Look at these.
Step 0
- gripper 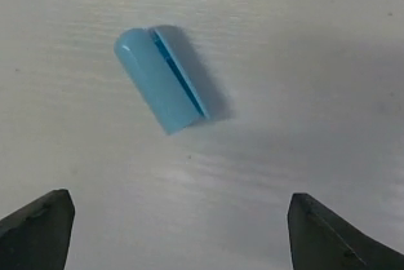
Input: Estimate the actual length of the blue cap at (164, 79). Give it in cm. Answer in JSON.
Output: {"estimate_cm": 4}
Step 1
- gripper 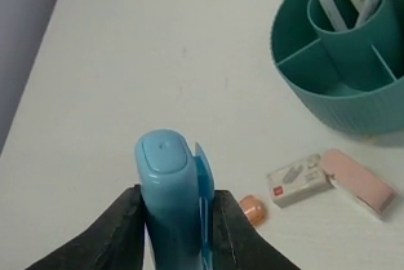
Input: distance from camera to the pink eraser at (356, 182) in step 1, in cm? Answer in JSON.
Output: {"estimate_cm": 42}
